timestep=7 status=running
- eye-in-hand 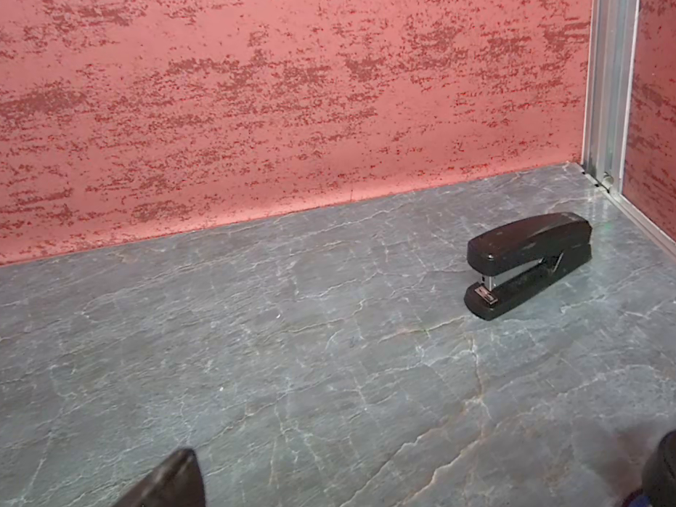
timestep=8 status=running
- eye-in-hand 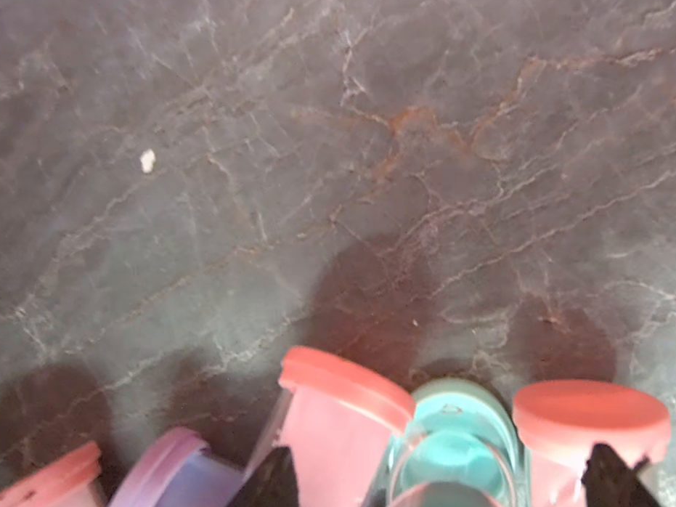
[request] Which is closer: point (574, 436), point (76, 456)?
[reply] Point (574, 436)
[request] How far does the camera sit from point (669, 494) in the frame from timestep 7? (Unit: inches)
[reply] 6.4in
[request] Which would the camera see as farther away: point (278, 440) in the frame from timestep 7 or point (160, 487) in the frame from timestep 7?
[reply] Point (278, 440) in the frame from timestep 7
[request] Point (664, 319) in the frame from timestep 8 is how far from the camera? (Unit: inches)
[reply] 5.9in
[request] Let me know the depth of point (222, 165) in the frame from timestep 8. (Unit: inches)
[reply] 7.4in
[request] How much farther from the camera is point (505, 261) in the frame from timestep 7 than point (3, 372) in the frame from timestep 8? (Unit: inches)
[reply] 3.9in
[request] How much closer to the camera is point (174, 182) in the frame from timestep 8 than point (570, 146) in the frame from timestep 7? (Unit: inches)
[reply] 12.1in
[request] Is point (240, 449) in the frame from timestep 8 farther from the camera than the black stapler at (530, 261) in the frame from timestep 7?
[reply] No
